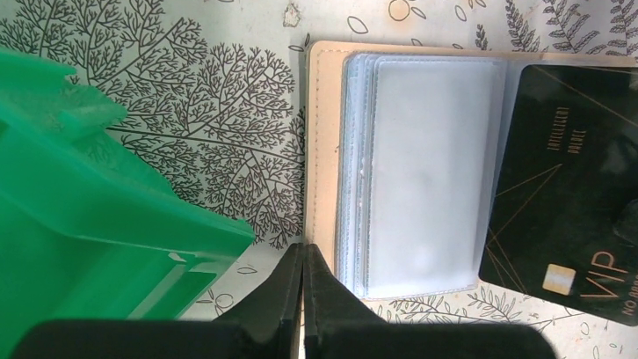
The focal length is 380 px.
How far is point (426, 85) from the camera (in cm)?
14.0
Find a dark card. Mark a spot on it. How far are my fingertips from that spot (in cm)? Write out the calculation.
Where the fingertips would meet: at (304, 251), depth ≈ 14.9 cm
Dark card: at (593, 142), depth ≈ 12.4 cm
Forward = object depth - fingertip depth = 12.4 - 14.9 = -2.5 cm
Right of the fingertips ≈ 9.7 cm
Down from the fingertips ≈ -3.9 cm
Distance = √(forward² + right² + down²) = √((-2.5)² + 9.7² + (-3.9)²) = 10.7 cm
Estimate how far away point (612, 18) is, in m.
0.167
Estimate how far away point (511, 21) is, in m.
0.153
